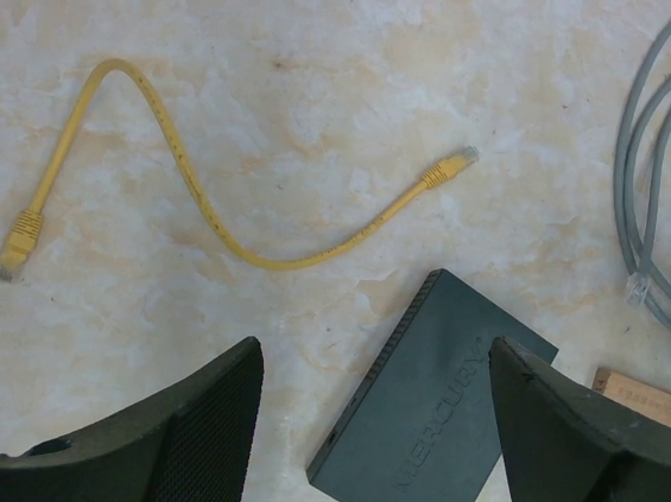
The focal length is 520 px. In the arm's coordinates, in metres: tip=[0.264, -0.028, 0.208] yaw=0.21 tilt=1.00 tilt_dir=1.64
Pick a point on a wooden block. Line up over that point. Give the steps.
Wooden block: at (656, 404)
Spot straight below the gripper: (311, 347)
Offset right in the picture ≈ 0.252 m
Offset up in the picture ≈ -0.041 m
Picture right, in the arm's axes = (cos(yaw), sin(yaw)) = (cos(0.21), sin(0.21)) = (0.978, 0.208)
Picture up, in the arm's axes = (-sin(yaw), cos(yaw)) = (-0.208, 0.978)
Move = offset right × picture right + offset up × picture up = 0.252 × (0.978, 0.208) + (-0.041) × (-0.208, 0.978) = (0.255, 0.012) m
New position = tip + move = (0.264, -0.028) + (0.255, 0.012) = (0.519, -0.016) m
Length of the move = √(0.255² + 0.012²) = 0.255 m
Lined up before the move (within 0.02 m)? 0.255 ≥ 0.02, so no
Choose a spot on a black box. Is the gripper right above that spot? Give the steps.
Black box: at (407, 453)
Spot straight below the gripper: (311, 347)
Offset right in the picture ≈ 0.059 m
Offset up in the picture ≈ -0.067 m
Picture right, in the arm's axes = (cos(yaw), sin(yaw)) = (cos(0.21), sin(0.21)) = (0.978, 0.208)
Picture up, in the arm's axes = (-sin(yaw), cos(yaw)) = (-0.208, 0.978)
Move = offset right × picture right + offset up × picture up = 0.059 × (0.978, 0.208) + (-0.067) × (-0.208, 0.978) = (0.072, -0.053) m
New position = tip + move = (0.264, -0.028) + (0.072, -0.053) = (0.336, -0.081) m
Length of the move = √(0.072² + (-0.053)²) = 0.089 m
Lined up (within 0.02 m)? 0.089 ≥ 0.02, so no
